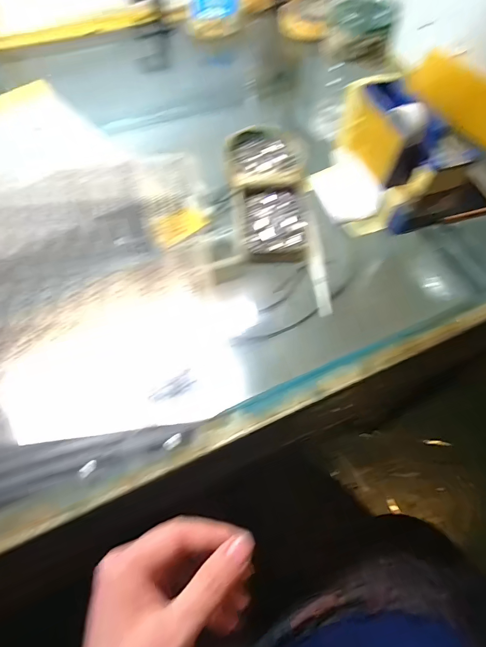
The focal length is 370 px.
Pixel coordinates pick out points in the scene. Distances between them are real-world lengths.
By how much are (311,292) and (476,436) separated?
0.825 m

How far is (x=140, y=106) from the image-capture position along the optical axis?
62.1cm

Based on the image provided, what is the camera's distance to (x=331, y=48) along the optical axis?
36.3cm

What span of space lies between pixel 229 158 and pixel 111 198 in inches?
5.00

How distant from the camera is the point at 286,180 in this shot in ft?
1.176

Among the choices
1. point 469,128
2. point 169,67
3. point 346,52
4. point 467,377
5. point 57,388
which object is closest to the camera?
point 57,388

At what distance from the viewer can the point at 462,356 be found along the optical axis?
0.999m

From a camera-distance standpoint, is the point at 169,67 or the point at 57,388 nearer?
the point at 57,388

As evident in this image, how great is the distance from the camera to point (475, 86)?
1.415 ft

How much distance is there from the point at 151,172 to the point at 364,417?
0.890 metres

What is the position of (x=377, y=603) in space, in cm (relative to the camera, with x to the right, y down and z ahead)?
(13.0, 27.1, 35.5)

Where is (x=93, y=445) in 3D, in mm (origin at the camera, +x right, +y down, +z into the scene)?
(-101, 82, 246)

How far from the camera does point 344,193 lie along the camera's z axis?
0.361m

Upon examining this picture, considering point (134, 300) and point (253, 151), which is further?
point (253, 151)

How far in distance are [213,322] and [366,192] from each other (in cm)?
19.1

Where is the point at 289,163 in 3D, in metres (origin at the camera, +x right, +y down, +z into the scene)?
(0.047, -0.163, 0.374)

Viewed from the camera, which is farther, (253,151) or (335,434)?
(335,434)

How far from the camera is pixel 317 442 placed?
1041 millimetres

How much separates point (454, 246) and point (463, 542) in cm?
80.1

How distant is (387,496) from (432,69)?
0.939 meters

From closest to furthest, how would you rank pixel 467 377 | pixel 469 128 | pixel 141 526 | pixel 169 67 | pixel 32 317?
pixel 32 317 → pixel 469 128 → pixel 141 526 → pixel 169 67 → pixel 467 377

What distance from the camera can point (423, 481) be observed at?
0.984 m

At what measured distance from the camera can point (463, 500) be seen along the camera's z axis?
978 millimetres
